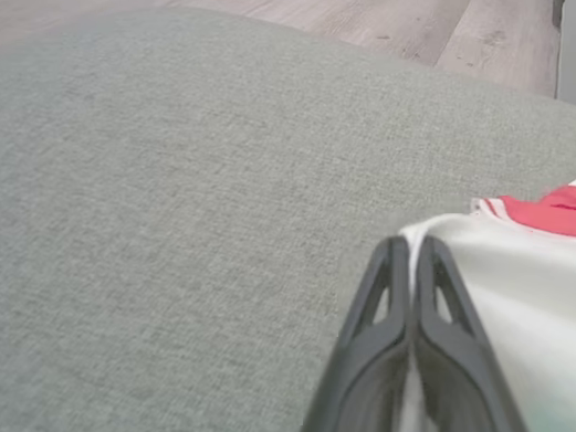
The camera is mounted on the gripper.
Which lies at a shorter distance from the camera: pixel [494, 429] or pixel [12, 176]?
Pixel [494, 429]

Please verify whether the lens is less than 0.28 metres from pixel [333, 260].
Yes

How far back from the lens is pixel [509, 27] (m)? Roughly is fine.
Roughly 1.48 metres

From this vantage point, how far off is pixel [502, 251] (m)? Roughly is fine.
Roughly 0.11 metres

Tell me the distance from the viewpoint to pixel [147, 229]. [m] Roughly is fine.
Roughly 0.20 metres

Measure pixel [12, 176] to pixel [494, 429], straight line. [m] Roughly is fine.
Roughly 0.21 metres

Please determine how far apart pixel [124, 245] and pixel [509, 27] are. [m] Roughly is fine.
Roughly 1.56 metres

what is distance of pixel [124, 245] to the camera
[m] Roughly is fine.
Roughly 0.20 metres

